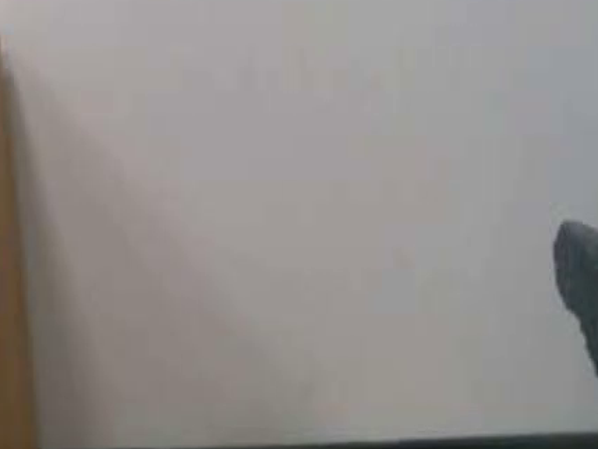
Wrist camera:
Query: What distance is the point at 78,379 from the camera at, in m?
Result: About 0.812 meters
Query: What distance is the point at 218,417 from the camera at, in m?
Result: About 0.852 meters
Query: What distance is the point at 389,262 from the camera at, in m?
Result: About 0.838 meters
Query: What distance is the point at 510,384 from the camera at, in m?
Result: About 0.900 meters
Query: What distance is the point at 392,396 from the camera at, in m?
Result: About 0.879 meters
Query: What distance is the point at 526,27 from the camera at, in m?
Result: About 0.798 meters
